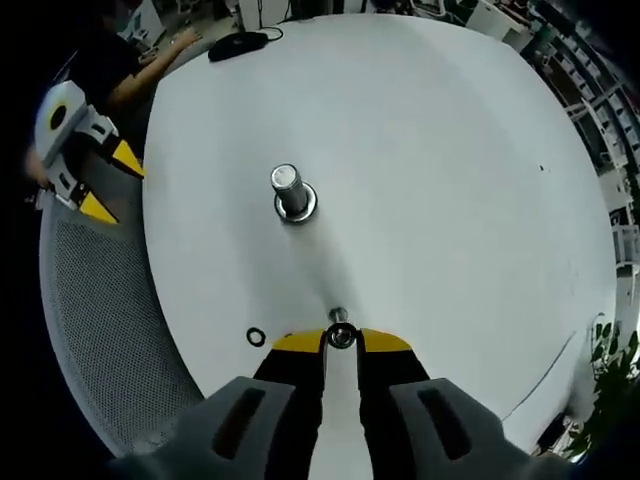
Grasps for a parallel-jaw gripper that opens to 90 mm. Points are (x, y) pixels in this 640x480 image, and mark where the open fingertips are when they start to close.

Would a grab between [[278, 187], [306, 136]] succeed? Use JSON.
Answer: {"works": false, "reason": "finger_hits_object"}

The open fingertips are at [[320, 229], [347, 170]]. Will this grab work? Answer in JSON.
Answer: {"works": false, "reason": "misses"}

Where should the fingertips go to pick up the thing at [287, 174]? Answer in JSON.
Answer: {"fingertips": [[267, 207], [318, 184]]}

